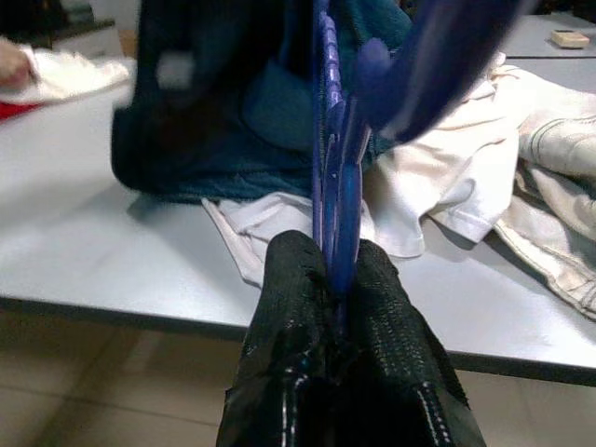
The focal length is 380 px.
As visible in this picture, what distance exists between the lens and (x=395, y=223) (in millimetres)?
260

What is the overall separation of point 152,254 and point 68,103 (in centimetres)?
36.3

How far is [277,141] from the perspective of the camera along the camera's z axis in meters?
0.255

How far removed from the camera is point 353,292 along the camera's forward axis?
7.2 cm

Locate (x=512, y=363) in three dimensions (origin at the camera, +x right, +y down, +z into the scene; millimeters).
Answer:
(113, 75, 199)

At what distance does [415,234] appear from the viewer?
0.256 m

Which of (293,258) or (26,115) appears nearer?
(293,258)

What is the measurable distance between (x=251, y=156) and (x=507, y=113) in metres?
0.221

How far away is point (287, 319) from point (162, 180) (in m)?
0.261

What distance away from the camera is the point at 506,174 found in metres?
0.263

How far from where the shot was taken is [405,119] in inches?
1.96

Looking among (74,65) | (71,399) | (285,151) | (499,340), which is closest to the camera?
(499,340)

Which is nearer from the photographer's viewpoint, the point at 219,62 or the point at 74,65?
the point at 219,62

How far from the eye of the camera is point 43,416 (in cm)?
86.0

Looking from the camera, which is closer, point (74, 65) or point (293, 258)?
point (293, 258)

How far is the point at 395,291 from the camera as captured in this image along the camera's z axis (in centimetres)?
6.9

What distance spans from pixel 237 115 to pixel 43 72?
52.0 cm

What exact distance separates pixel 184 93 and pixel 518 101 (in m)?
0.291

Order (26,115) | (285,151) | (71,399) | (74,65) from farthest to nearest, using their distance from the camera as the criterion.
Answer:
(71,399)
(74,65)
(26,115)
(285,151)

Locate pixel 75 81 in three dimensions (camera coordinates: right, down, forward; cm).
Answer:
(-34.2, -21.4, 57.3)

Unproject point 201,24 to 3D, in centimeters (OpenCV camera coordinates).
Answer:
(-5.0, -10.1, 19.2)

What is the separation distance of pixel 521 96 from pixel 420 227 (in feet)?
0.592

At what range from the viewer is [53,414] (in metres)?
0.861
